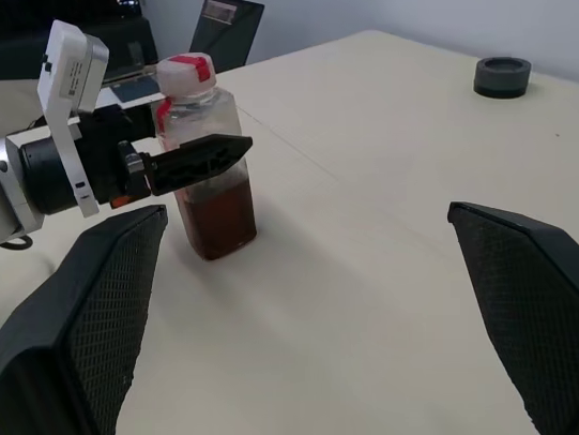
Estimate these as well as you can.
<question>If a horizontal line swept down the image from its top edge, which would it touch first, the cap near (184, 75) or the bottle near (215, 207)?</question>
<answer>the cap</answer>
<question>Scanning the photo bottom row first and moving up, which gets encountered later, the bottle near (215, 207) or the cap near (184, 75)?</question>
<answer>the cap</answer>
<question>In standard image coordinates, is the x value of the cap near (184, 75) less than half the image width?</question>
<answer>yes</answer>
